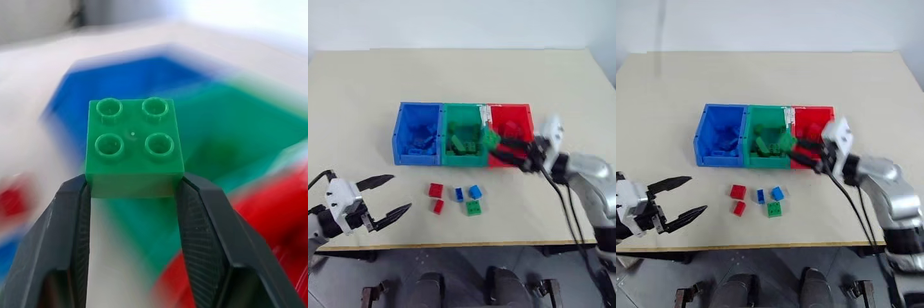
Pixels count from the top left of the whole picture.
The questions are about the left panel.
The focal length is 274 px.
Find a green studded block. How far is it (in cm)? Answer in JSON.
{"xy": [134, 146], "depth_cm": 9.3}
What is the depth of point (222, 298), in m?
0.061
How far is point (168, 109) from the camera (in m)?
0.099
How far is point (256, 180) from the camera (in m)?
0.163
